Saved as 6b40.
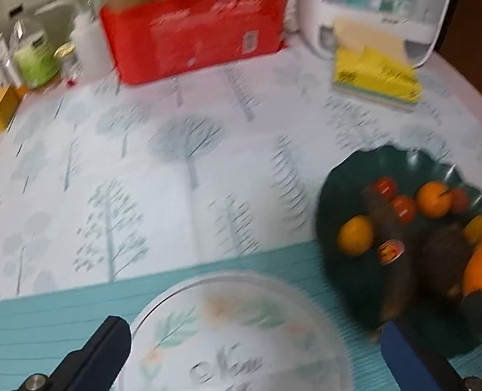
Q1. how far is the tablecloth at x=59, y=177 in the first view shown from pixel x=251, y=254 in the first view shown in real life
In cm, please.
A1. 26.7 centimeters

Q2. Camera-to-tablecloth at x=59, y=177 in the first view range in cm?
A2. 33.9 centimeters

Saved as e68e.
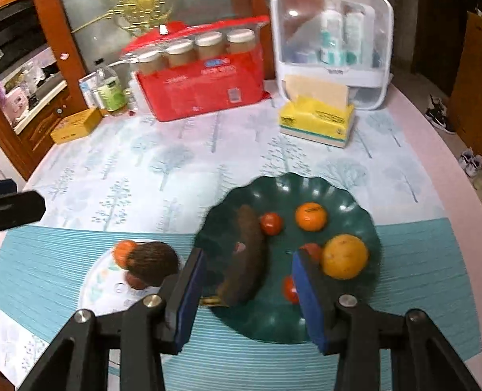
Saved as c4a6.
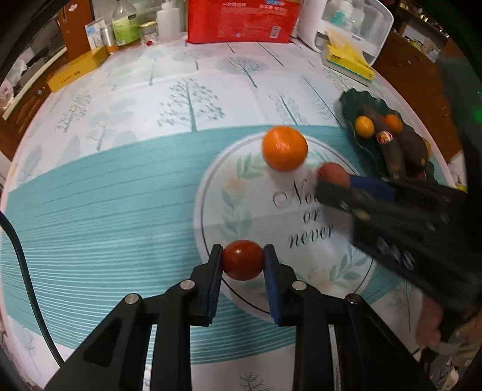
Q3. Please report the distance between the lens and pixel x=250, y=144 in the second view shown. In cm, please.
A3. 46.1 centimeters

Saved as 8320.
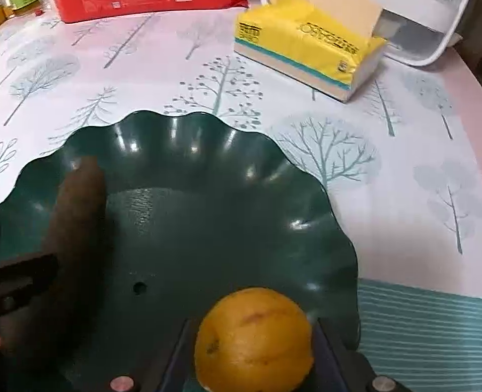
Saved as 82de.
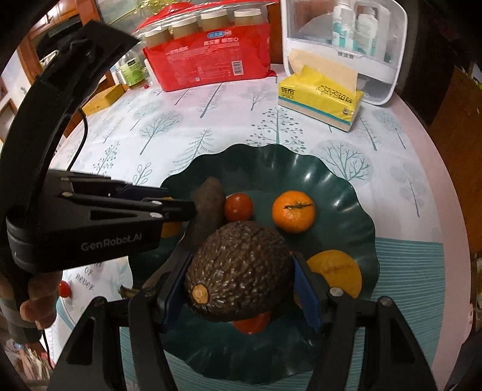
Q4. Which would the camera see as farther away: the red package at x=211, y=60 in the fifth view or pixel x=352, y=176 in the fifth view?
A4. the red package at x=211, y=60 in the fifth view

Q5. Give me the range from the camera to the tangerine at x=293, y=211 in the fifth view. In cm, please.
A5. 14.9 centimeters

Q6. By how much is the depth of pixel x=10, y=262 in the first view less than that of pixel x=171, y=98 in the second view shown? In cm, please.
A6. 24.0 centimeters

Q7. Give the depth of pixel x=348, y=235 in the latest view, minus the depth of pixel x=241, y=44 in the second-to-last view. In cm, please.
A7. -14.3 centimeters

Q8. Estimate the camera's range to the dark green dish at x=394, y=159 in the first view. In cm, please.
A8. 31.0 centimeters

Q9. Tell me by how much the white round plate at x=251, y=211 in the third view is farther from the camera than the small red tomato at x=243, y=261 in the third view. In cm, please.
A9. 5.8 centimeters

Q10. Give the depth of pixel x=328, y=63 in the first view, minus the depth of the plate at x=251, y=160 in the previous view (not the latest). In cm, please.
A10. 27.4 centimeters

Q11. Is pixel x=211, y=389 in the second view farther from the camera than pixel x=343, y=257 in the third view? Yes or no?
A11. yes

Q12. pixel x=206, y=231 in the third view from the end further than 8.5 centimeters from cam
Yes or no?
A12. yes

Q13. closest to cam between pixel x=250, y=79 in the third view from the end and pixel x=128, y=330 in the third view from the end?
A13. pixel x=128, y=330 in the third view from the end

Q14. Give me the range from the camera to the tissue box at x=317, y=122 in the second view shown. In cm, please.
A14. 40.6 centimeters

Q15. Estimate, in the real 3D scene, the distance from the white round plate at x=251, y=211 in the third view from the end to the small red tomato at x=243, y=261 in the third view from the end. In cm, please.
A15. 6.4 centimeters

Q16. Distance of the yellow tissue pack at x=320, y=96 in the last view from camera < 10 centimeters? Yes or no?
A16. no

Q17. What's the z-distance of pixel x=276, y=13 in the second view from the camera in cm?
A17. 36.9 centimeters

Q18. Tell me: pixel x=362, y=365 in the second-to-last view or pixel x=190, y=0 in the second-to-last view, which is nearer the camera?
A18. pixel x=362, y=365 in the second-to-last view

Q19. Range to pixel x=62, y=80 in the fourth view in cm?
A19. 28.2 centimeters

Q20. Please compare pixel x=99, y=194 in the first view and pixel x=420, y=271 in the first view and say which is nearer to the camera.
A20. pixel x=420, y=271 in the first view

